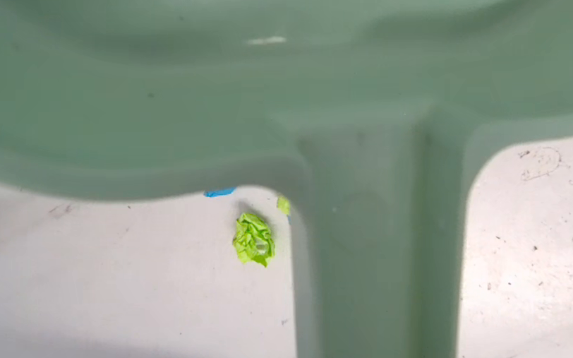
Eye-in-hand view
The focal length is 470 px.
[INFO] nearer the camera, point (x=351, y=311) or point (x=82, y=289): point (x=351, y=311)
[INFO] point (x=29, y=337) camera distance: 0.35m
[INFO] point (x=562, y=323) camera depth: 0.24m
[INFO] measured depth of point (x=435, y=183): 0.08m
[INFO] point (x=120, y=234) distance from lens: 0.31m
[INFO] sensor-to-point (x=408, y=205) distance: 0.08m
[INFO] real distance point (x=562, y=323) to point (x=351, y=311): 0.22m
